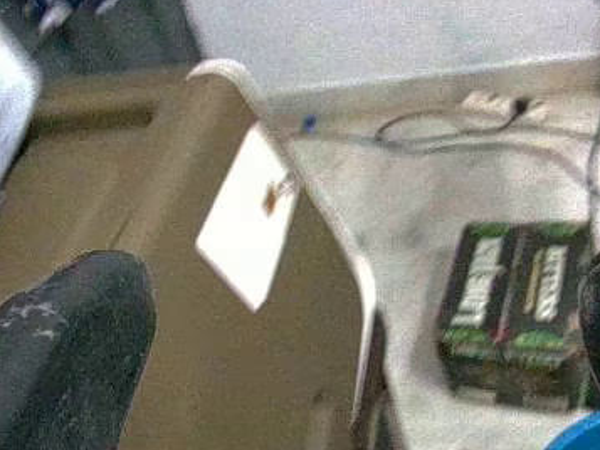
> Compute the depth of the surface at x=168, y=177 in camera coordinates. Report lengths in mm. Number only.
312
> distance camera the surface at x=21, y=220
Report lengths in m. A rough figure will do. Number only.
0.34
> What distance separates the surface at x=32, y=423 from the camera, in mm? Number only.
63
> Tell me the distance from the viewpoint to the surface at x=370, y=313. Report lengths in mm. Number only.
472
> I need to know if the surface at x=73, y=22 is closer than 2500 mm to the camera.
Yes
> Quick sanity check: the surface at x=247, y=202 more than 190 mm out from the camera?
Yes
